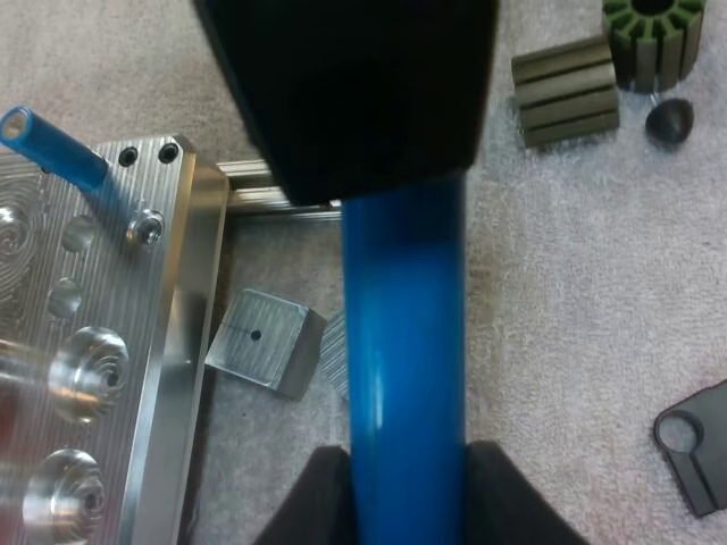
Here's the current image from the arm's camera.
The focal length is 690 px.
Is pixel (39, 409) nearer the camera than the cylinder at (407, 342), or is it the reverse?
the cylinder at (407, 342)
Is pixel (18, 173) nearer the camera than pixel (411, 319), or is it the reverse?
pixel (411, 319)
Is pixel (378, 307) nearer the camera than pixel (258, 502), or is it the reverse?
pixel (378, 307)
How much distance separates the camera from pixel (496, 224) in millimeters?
approximately 319 millimeters
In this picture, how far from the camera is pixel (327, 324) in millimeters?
approximately 326 millimeters
